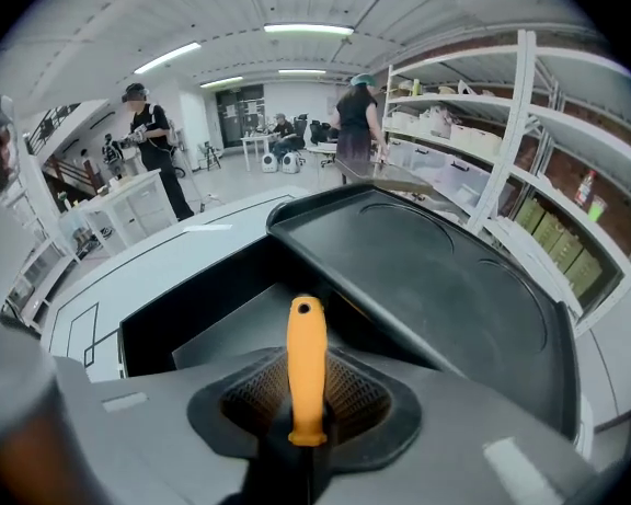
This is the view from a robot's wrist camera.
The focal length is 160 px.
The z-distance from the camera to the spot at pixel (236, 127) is seventeen feet.
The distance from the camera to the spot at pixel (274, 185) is nine feet.
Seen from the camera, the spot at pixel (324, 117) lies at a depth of seventeen feet.
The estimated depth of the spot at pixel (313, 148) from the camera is six feet.
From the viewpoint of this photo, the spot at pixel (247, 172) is eleven feet away.
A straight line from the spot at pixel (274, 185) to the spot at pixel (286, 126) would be seven feet long.
